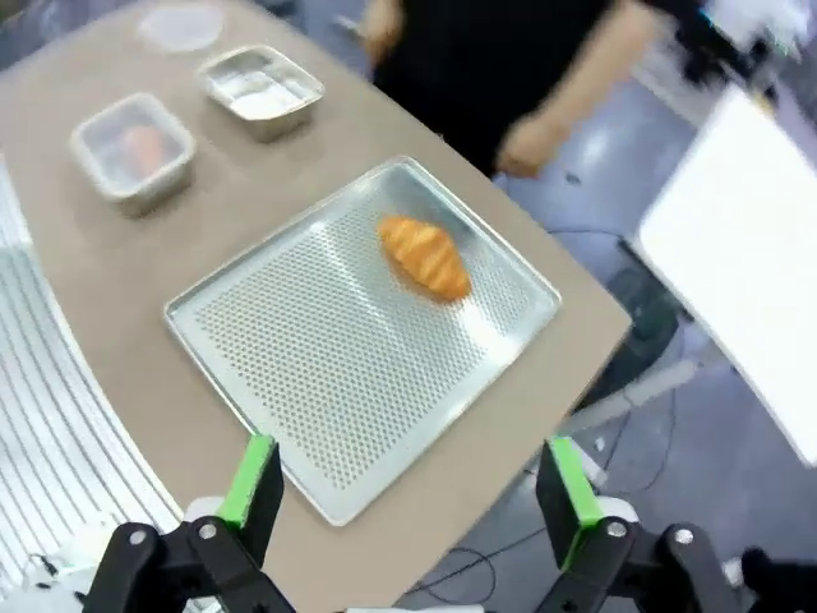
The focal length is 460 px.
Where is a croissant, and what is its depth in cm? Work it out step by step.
Pixel: (427, 256)
Edges: (387, 217), (466, 296)
Size in the image = √((466 − 387)² + (296 − 217)²) = 112 px
Physical size ≈ 13.9 cm
Distance from the camera = focal length × physical size / size in the image = 460 × 13.9 / 112 = 57.1 cm
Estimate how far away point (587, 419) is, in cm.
125.9
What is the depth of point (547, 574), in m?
1.265
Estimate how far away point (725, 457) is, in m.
1.585
